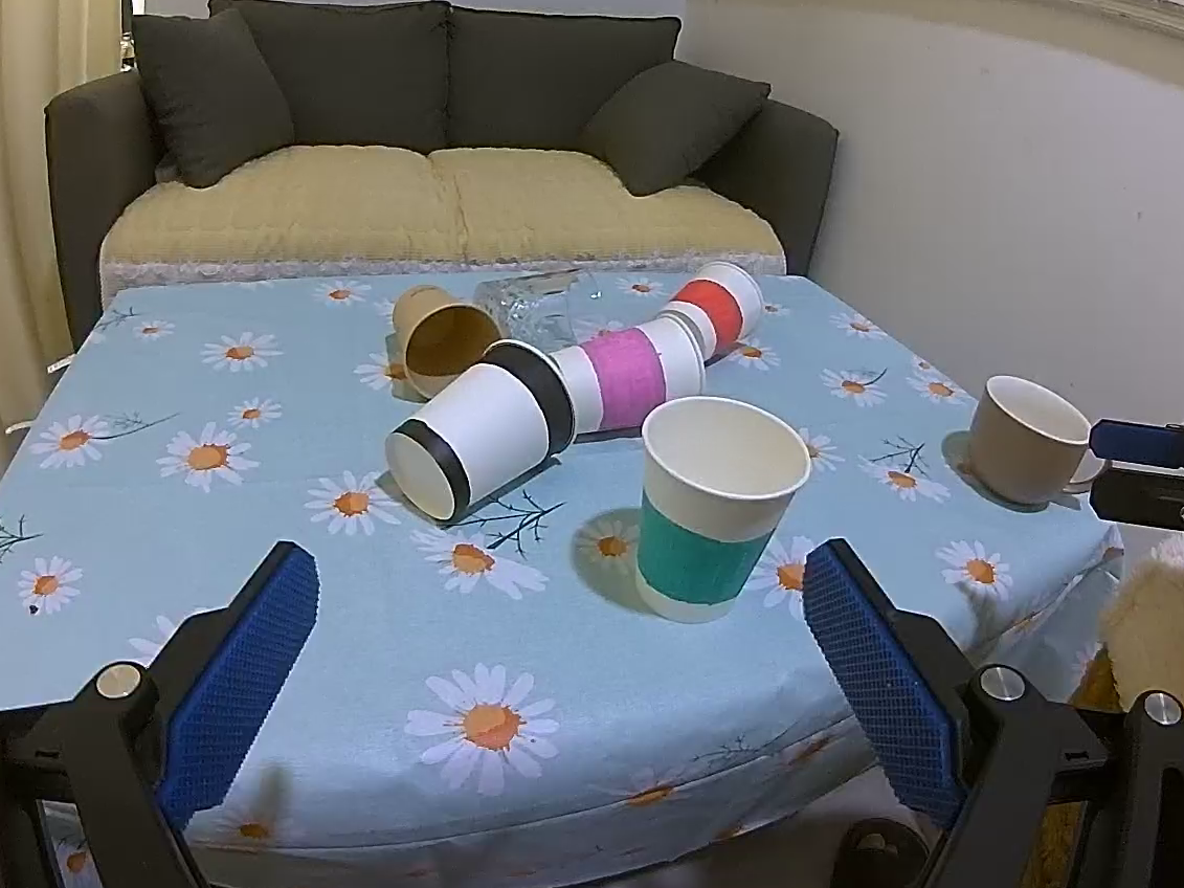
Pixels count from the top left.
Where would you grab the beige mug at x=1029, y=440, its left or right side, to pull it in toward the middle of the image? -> left
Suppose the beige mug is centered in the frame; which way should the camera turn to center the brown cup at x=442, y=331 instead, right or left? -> left
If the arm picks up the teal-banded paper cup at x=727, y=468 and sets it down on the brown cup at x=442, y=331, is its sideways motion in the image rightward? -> no
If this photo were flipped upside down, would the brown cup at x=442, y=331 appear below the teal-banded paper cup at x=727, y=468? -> yes
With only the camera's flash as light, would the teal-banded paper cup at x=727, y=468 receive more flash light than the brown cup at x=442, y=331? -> yes
